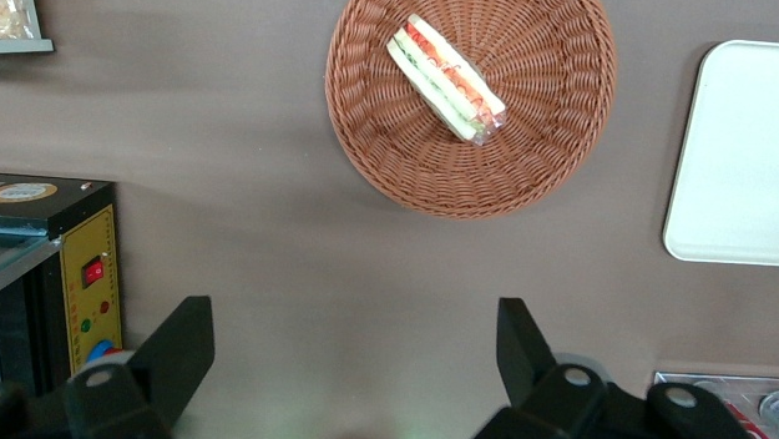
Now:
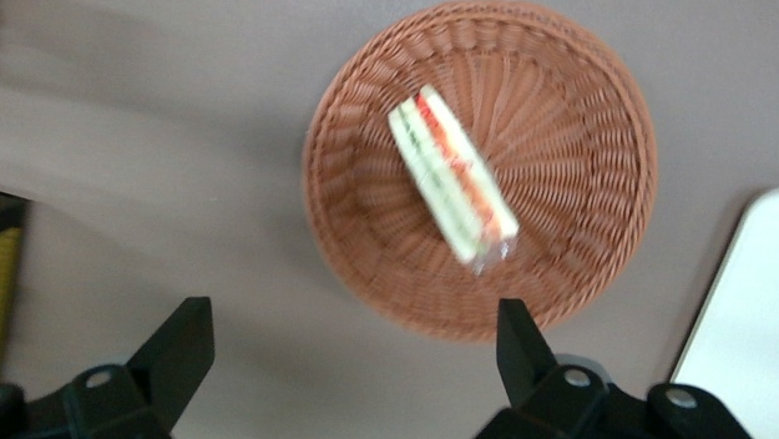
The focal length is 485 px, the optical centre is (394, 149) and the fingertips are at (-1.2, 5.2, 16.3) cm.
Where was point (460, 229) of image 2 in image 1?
[460, 116]
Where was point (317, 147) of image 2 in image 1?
[335, 83]
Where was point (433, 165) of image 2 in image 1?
[429, 74]
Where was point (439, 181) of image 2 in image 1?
[437, 85]
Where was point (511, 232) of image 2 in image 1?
[500, 110]
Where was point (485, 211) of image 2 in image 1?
[477, 98]
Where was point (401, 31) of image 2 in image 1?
out of view
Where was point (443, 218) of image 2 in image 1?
[444, 111]
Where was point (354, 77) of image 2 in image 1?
[352, 20]
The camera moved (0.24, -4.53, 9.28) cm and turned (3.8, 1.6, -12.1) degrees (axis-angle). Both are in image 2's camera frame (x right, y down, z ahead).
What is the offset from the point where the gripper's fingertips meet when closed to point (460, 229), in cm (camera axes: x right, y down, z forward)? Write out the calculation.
In image 1: (460, 116)
Lens distortion: small
Without the rotation = (460, 116) rotated by (-3.8, -1.6, 12.1) degrees = (448, 161)
Disparity in y = 161 − 229 = -68 px
Pixels from centre = 161 − 149 = 12 px
Depth = (focal length × move down − pixels from centre × move ahead) ÷ disparity = (485 × (-4.53) − 12 × 9.28) ÷ (-68) = (-2197.05 − 111.36) ÷ (-68) = -2308.41 ÷ (-68) = 33.9 cm
Right of the camera = (x − centre x) × depth ÷ focal length = (460 − 394) × 33.9 ÷ 485 = 4.6 cm
Down from the camera = (y − centre y) × depth ÷ focal length = (229 − 149) × 33.9 ÷ 485 = 5.6 cm
From the fingertips = (right, down, depth) − fingertips = (4.6, 5.6, 33.9) − (-1.2, 5.2, 16.3) = (5.8, 0.4, 17.6) cm
Between the fingers? no
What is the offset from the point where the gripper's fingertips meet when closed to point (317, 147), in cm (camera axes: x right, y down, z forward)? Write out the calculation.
In image 1: (335, 83)
Lens distortion: small
Without the rotation = (335, 83) rotated by (-3.8, -1.6, 12.1) degrees = (334, 103)
Disparity in y = 103 − 147 = -44 px
Pixels from centre = 103 − 149 = -46 px
Depth = (focal length × move down − pixels from centre × move ahead) ÷ disparity = (485 × (-4.53) − (-46) × 9.28) ÷ (-44) = (-2197.05 − (-426.88)) ÷ (-44) = -1770.17 ÷ (-44) = 40.2 cm
Right of the camera = (x − centre x) × depth ÷ focal length = (317 − 394) × 40.2 ÷ 485 = -6.4 cm
Down from the camera = (y − centre y) × depth ÷ focal length = (147 − 149) × 40.2 ÷ 485 = -0.2 cm
From the fingertips = (right, down, depth) − fingertips = (-6.4, -0.2, 40.2) − (-1.2, 5.2, 16.3) = (-5.2, -5.4, 23.9) cm
Between the fingers? no
